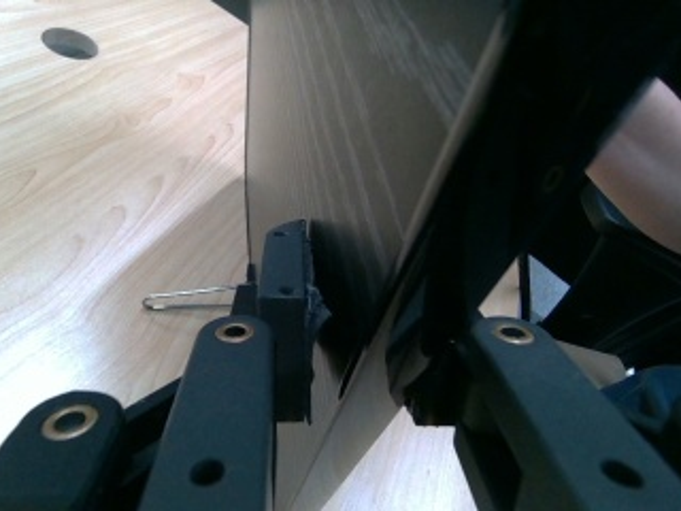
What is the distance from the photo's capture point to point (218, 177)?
398mm

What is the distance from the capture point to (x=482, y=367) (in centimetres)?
7.3

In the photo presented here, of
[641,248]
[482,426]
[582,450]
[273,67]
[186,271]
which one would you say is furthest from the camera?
[641,248]

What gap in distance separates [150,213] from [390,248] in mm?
309

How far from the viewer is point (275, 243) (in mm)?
104

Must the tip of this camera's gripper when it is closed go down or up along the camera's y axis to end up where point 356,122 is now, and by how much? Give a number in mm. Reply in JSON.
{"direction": "up", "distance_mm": 31}

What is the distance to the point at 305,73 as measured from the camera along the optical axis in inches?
5.62

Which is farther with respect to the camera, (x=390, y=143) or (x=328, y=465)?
(x=328, y=465)

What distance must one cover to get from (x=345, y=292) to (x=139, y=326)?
231 millimetres

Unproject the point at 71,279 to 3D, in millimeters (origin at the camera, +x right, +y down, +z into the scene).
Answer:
(-170, 15, 275)

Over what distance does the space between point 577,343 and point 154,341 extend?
53.5 cm

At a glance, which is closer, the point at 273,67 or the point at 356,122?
the point at 356,122

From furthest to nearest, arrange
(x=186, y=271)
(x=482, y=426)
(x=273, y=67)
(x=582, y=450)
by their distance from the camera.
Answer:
(x=186, y=271)
(x=273, y=67)
(x=482, y=426)
(x=582, y=450)

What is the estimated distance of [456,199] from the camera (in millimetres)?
58

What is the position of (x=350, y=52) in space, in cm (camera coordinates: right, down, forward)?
(0.2, -3.9, 8.8)

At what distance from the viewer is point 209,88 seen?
1.557 feet

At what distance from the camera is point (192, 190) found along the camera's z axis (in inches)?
14.68

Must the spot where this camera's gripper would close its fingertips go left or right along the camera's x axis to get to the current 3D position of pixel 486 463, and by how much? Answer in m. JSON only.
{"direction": "right", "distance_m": 0.023}

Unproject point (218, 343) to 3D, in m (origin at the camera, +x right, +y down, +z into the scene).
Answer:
(-0.020, 0.014, 0.072)

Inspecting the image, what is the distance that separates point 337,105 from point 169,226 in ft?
0.902

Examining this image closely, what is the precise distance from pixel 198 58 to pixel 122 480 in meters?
0.523

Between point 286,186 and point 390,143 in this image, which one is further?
point 286,186

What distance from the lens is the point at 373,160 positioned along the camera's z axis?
0.251 ft

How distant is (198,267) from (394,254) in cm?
28.4

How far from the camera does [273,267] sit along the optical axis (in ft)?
0.305

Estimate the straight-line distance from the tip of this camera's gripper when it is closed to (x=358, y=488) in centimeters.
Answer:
22.3

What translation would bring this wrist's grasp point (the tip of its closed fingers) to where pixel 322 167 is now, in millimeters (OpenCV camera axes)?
(-4, -28, 1)
